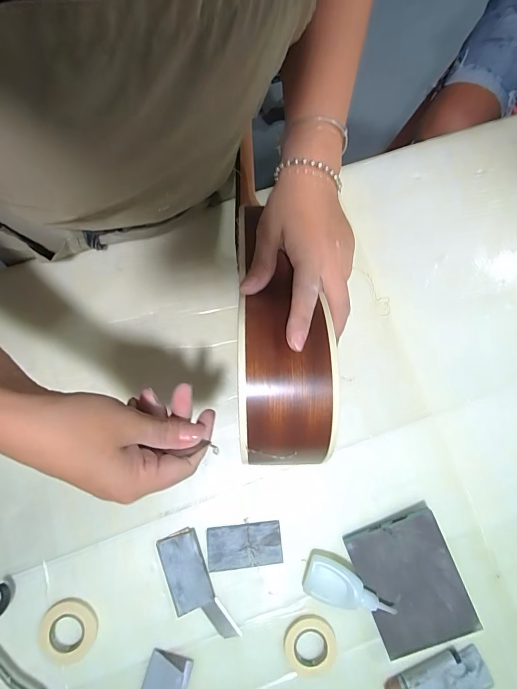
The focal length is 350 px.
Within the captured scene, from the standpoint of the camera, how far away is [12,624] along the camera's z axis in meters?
0.358

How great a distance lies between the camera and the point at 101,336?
0.411 meters

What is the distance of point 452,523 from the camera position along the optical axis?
384 mm

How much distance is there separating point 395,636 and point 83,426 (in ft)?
1.242

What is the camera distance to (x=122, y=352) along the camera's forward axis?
1.332 feet

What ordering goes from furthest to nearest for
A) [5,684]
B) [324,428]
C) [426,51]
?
1. [426,51]
2. [5,684]
3. [324,428]

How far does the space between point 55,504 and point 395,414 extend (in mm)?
392

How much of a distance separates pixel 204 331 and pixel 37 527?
0.277 meters

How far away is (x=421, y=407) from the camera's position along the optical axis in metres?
0.407

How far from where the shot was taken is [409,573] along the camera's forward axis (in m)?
0.361

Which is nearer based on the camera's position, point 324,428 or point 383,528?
point 324,428

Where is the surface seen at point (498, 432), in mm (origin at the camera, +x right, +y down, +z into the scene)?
(275, 101, 406)

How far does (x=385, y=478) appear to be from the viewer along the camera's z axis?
1.287 feet

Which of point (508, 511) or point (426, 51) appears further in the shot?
point (426, 51)

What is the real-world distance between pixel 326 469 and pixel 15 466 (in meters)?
0.346

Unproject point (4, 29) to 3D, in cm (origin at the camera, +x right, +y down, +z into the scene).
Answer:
(-9.2, -11.4, 12.8)

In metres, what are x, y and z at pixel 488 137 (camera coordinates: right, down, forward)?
(0.311, -0.280, 0.479)

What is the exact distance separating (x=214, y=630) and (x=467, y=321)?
447 millimetres

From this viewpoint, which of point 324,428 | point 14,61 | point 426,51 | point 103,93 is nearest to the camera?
point 14,61

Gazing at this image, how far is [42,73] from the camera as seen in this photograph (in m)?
0.142

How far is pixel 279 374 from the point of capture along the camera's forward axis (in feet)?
0.770

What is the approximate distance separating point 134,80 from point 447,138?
18.46 inches

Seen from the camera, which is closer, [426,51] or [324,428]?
[324,428]
